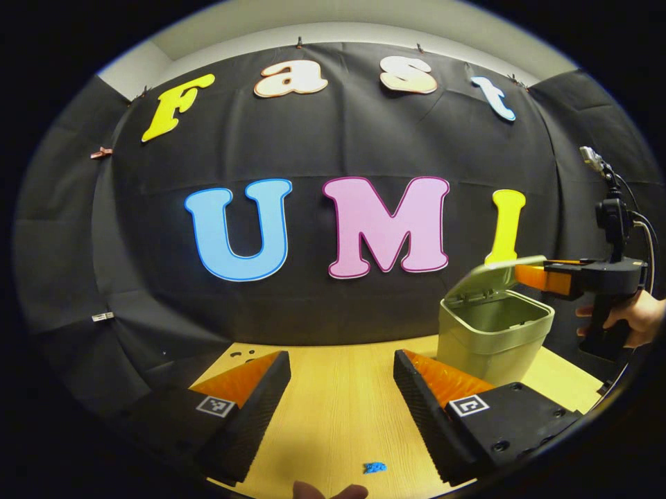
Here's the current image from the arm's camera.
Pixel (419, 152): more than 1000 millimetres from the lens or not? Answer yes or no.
no

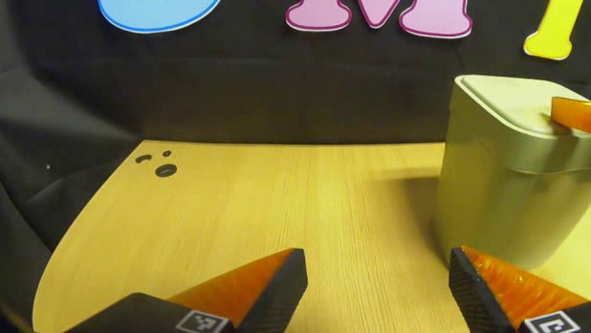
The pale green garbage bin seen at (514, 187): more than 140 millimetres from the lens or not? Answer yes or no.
yes

